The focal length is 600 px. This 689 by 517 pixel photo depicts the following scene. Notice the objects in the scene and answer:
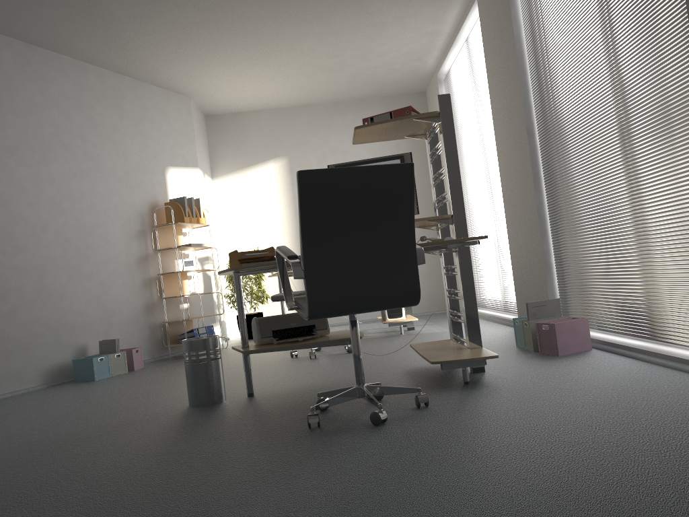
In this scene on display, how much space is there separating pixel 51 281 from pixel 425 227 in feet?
11.1

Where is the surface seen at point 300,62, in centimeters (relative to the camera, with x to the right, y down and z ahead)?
(-48, -213, 650)

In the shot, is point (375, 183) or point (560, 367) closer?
point (375, 183)

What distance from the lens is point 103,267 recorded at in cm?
570

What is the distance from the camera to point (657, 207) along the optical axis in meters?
2.94

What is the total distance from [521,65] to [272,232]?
171 inches

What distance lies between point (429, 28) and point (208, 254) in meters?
3.56

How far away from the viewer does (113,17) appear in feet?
16.3

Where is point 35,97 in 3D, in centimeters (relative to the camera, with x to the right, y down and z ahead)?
(-272, -141, 525)

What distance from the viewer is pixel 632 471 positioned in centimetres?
160

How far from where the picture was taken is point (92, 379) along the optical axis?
505 cm

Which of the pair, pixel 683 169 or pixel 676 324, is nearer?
pixel 683 169

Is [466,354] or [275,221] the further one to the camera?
[275,221]

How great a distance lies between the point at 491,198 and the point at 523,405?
158 inches

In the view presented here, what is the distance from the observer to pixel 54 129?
539 centimetres

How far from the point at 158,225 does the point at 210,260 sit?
124 centimetres

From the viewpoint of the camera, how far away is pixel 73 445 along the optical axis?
2.72m

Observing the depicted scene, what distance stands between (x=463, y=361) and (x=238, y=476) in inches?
54.9

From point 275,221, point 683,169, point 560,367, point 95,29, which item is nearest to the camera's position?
point 683,169

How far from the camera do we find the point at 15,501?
1.99 m

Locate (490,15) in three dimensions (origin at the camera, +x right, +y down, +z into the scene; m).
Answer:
(1.21, -2.02, 4.96)

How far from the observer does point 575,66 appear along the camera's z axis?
3.66m

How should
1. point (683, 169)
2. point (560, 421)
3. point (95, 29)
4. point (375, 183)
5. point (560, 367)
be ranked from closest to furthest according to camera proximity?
1. point (560, 421)
2. point (375, 183)
3. point (683, 169)
4. point (560, 367)
5. point (95, 29)
